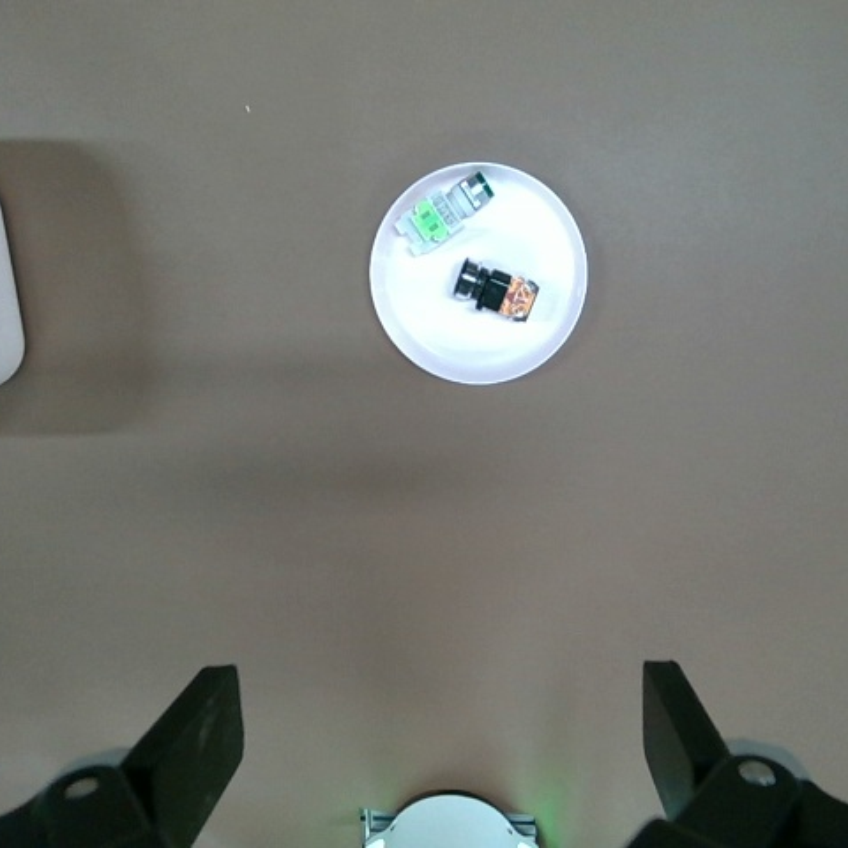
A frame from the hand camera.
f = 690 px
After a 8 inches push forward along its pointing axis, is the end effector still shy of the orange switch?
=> Yes
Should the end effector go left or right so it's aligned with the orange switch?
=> right
